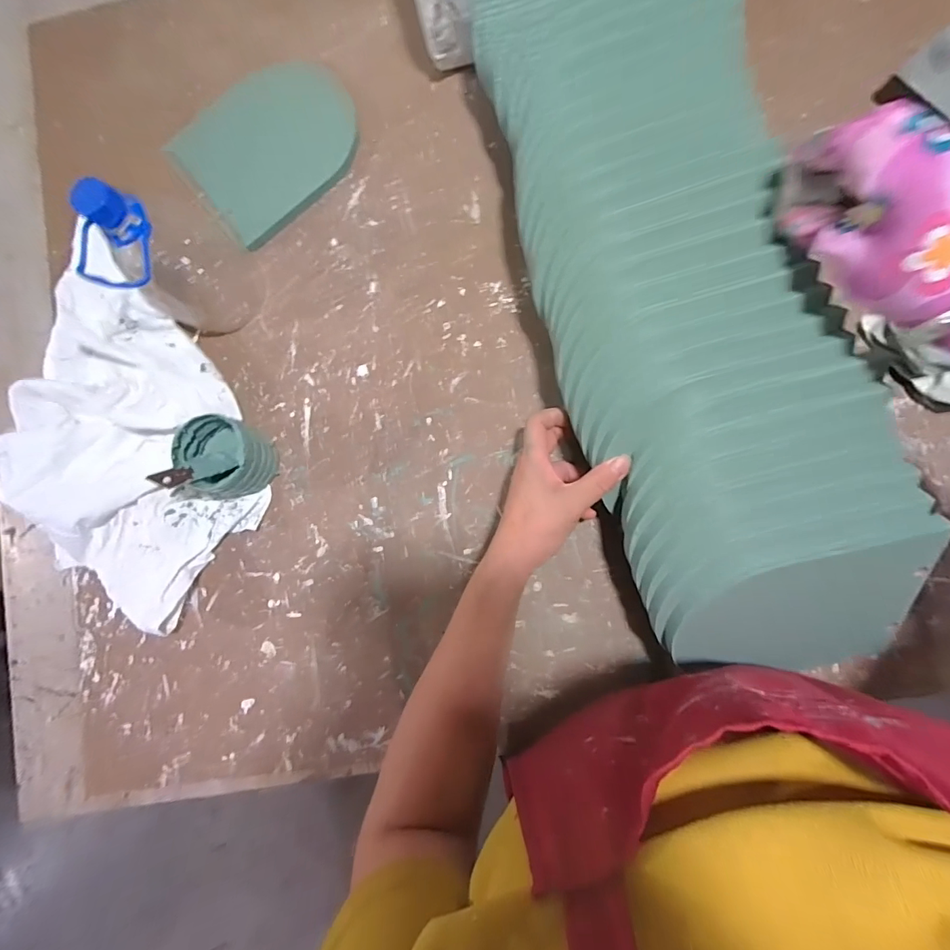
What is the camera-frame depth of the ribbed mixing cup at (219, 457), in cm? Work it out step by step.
Edges: (171, 457), (278, 457)
Actual size parallel to the image plane ≈ 9.5 cm
Apparent size = 278 - 171 = 107 px
Focal length ≈ 440 px
Depth = focal length · actual size / apparent size = 440 · 9.5 / 107 = 39.1 cm
